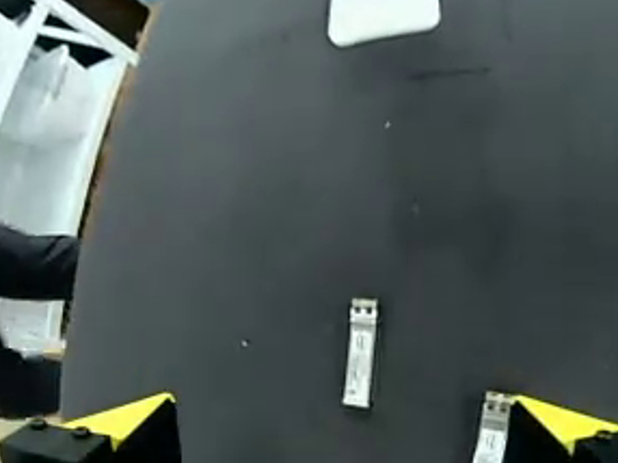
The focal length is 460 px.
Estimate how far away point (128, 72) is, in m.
1.666
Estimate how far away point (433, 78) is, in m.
0.266
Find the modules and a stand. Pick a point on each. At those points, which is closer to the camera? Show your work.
Modules: pixel (361, 353), depth ≈ 23.4 cm
Stand: pixel (385, 3), depth ≈ 29.3 cm
Compare the depths: 23.4 < 29.3
Answer: modules
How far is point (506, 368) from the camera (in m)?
0.206
